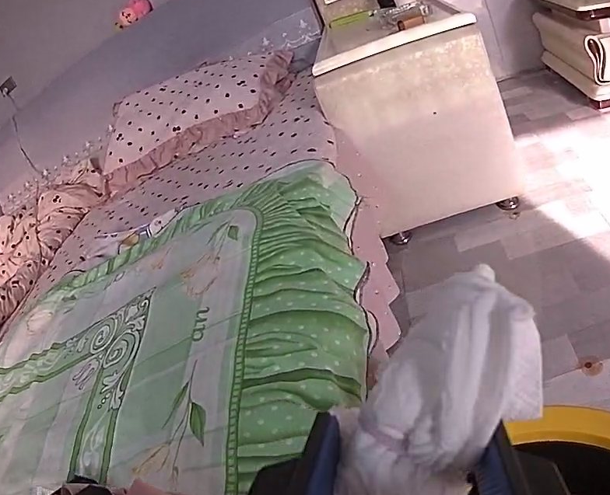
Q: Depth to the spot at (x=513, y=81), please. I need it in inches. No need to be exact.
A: About 84 inches
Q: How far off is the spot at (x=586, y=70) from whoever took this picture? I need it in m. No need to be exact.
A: About 1.59 metres
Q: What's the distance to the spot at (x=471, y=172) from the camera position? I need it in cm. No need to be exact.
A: About 128 centimetres
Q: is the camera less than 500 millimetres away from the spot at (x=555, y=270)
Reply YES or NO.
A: NO
